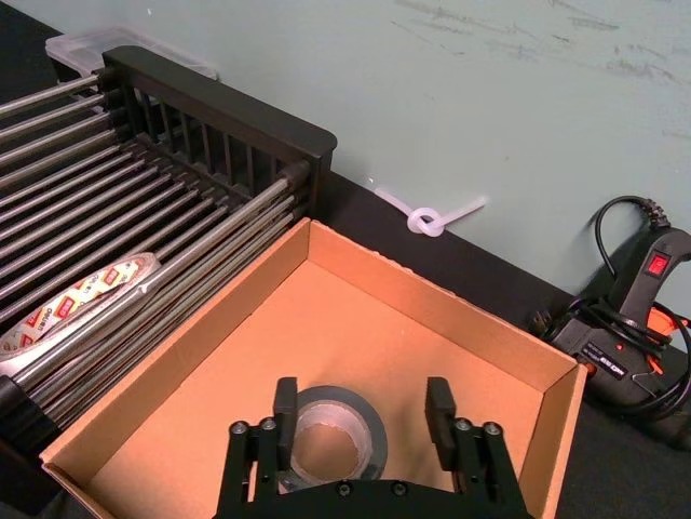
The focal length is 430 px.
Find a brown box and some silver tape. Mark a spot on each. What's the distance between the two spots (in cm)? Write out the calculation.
Brown box: pixel (322, 310), depth ≈ 29.5 cm
Silver tape: pixel (332, 406), depth ≈ 22.3 cm
Gap in the image plane ≈ 4.3 cm
Depth gap = 29.5 - 22.3 = 7.2 cm
Total distance = sqrt(gap in the image plane^2 + depth gap^2) = sqrt(4.3^2 + 7.2^2) = 8.4 cm
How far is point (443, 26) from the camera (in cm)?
26.6
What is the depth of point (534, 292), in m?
0.323
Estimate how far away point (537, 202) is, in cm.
29.7
